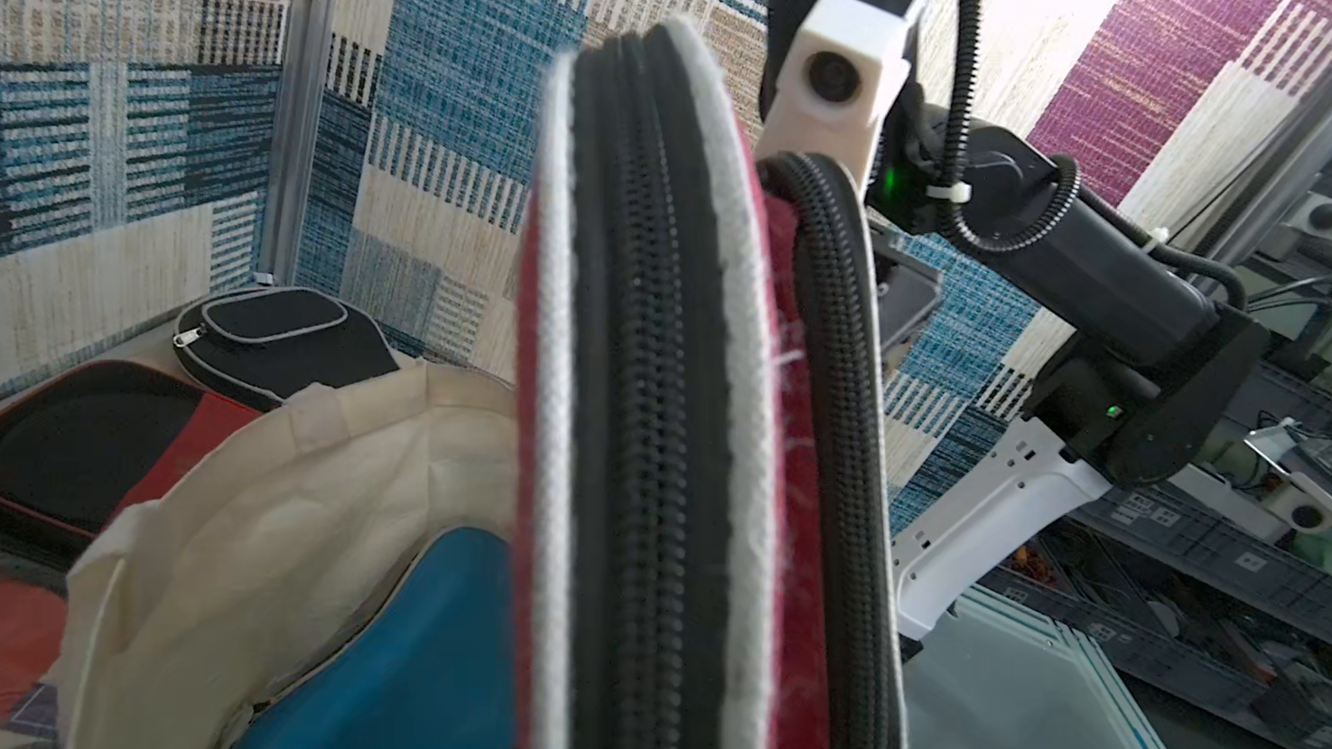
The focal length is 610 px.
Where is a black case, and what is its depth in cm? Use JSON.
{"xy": [263, 343], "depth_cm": 62.5}
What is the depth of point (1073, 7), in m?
0.598
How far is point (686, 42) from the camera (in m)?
0.077
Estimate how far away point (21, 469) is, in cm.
42.7
